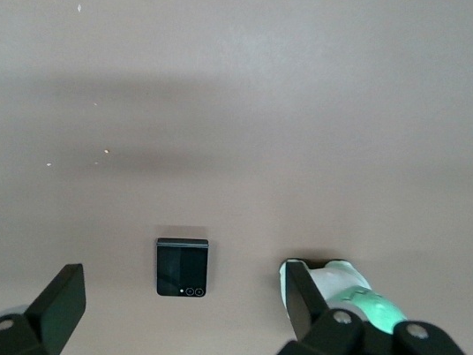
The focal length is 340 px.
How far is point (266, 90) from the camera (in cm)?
43.9
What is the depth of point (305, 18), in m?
0.42
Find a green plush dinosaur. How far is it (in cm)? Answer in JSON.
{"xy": [350, 290], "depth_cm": 36.5}
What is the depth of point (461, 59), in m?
0.43
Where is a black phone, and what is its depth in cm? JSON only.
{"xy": [183, 267], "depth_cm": 47.6}
